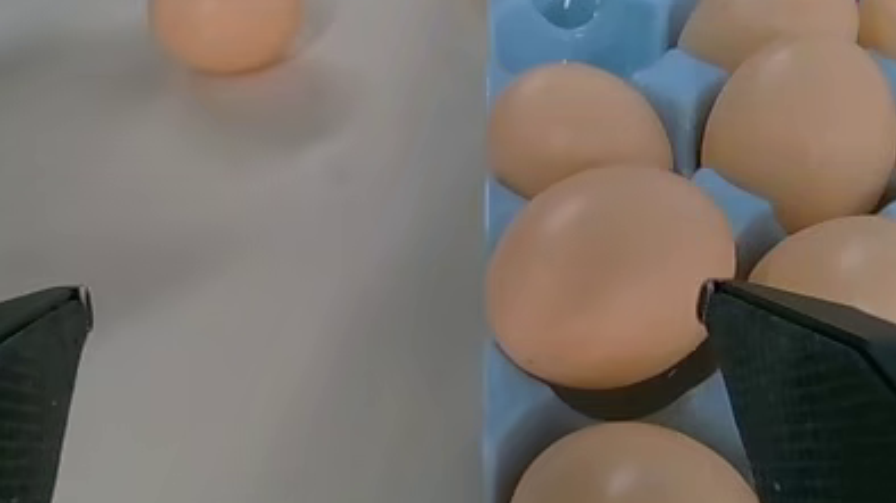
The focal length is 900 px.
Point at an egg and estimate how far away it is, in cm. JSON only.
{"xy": [801, 133], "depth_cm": 20.0}
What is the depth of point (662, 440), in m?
0.148
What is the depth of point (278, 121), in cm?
28.8
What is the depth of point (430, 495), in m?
0.190
